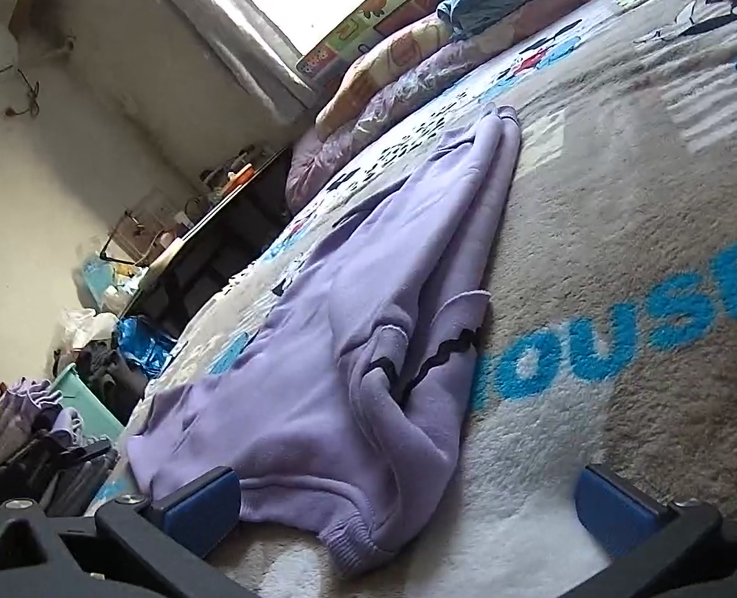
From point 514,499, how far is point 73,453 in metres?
0.674

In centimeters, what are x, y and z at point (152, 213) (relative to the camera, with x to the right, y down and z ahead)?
(-105.2, -43.1, 233.1)

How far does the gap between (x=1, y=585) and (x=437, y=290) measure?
21.2 cm

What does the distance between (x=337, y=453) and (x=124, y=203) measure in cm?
243.0

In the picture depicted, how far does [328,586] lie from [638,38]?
0.540 metres

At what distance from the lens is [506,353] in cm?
19.9

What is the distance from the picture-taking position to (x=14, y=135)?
6.445 ft

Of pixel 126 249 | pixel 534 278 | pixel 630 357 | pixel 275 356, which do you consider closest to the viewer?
pixel 630 357

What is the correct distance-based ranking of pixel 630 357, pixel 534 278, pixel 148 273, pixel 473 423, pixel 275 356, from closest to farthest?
pixel 630 357 < pixel 473 423 < pixel 534 278 < pixel 275 356 < pixel 148 273

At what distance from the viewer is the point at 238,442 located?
0.301 metres

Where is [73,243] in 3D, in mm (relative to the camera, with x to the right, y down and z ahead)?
(-1317, -273, 2016)

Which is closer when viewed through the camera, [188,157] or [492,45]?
[492,45]

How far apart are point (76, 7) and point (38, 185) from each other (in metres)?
0.999

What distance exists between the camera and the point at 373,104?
1.486 meters

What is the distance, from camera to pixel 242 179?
6.521 ft

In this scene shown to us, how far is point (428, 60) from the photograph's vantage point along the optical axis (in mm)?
1340

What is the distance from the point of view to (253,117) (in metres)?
2.142

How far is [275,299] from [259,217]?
1947mm

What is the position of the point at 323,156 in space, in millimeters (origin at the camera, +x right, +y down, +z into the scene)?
(-152, -472, 1652)

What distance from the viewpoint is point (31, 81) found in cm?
210.2

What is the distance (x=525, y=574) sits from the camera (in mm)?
119

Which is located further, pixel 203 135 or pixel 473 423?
pixel 203 135

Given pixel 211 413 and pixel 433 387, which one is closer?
pixel 433 387
